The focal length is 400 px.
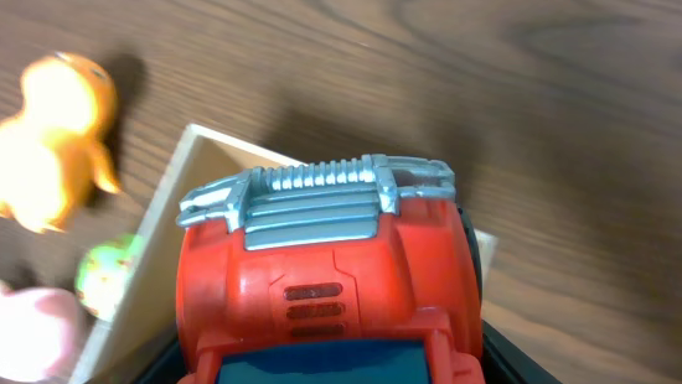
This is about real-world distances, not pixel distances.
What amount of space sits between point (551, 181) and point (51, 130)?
0.393 m

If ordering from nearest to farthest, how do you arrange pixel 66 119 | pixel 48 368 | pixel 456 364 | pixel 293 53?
pixel 456 364 < pixel 48 368 < pixel 66 119 < pixel 293 53

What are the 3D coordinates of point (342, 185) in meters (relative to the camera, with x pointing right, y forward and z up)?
(0.000, 0.079, 0.001)

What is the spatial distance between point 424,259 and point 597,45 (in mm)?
367

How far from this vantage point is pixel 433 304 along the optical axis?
0.071m

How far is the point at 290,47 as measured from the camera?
364 mm

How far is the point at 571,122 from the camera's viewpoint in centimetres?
33.5

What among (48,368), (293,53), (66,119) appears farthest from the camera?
(293,53)

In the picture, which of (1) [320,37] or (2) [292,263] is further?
(1) [320,37]

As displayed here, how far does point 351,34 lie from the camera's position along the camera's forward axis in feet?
1.190

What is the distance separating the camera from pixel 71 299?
0.313 m

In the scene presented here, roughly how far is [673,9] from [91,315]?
554 mm

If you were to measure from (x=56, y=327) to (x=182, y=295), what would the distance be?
294mm

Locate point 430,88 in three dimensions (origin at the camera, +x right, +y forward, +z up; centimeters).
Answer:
(7.6, 34.8, 8.8)

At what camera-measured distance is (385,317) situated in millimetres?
68

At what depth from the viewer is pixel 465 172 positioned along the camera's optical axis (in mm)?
332

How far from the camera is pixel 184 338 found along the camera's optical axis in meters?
0.072

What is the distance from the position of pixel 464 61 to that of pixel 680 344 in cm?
27.1

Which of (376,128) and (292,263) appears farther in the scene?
(376,128)

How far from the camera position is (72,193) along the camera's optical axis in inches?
11.93

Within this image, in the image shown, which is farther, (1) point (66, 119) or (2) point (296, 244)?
(1) point (66, 119)

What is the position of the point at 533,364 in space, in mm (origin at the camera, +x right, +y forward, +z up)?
(34, 72, -31)

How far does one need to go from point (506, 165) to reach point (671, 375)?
191mm
